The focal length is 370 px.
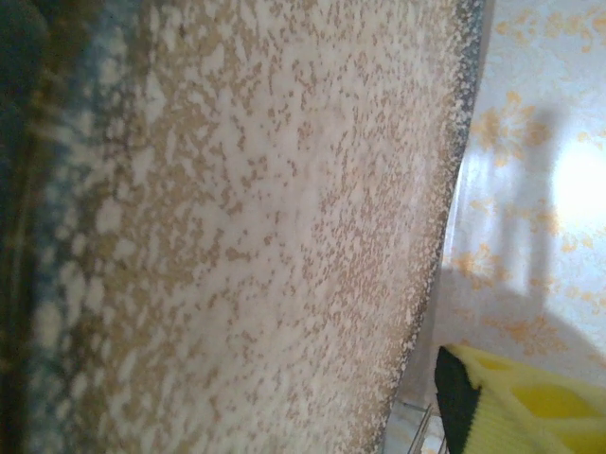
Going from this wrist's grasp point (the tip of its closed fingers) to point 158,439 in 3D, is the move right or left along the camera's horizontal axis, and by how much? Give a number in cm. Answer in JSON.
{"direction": "left", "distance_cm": 3.2}

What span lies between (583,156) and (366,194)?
21.2 cm

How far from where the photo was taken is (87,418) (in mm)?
63

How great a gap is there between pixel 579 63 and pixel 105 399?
307 millimetres

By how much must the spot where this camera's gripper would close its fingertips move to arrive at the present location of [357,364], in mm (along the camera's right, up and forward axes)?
(28, -34, 92)

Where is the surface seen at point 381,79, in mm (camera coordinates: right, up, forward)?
(31, 56, 139)

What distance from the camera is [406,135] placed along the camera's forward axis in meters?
0.176

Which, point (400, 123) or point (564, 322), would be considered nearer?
point (400, 123)

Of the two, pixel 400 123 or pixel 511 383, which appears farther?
pixel 400 123

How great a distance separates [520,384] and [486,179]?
0.278m

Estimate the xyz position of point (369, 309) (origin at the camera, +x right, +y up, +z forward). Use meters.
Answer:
(0.036, -0.041, 0.188)

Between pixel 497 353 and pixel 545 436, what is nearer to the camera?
pixel 545 436

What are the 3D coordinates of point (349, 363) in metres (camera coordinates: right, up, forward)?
(0.024, -0.064, 0.176)

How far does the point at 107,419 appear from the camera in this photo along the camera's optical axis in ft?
0.222

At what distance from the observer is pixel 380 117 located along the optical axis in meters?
0.145

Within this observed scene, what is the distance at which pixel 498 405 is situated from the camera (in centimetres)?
6.4

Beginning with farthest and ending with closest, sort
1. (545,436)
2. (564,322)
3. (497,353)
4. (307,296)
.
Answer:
(497,353) → (564,322) → (307,296) → (545,436)

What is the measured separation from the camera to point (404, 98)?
0.161m

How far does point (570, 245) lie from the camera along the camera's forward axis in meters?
0.303

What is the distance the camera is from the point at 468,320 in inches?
16.17

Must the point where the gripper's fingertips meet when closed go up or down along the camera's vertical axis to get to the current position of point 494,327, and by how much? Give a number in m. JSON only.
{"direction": "down", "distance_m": 0.072}

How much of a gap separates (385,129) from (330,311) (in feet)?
0.254

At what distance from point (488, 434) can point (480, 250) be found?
319 mm

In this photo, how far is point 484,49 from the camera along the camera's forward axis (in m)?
0.261

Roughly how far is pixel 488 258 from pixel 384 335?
189 millimetres

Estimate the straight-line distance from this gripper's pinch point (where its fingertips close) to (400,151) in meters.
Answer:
0.115

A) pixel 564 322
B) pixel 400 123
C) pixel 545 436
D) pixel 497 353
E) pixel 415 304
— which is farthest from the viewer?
pixel 497 353
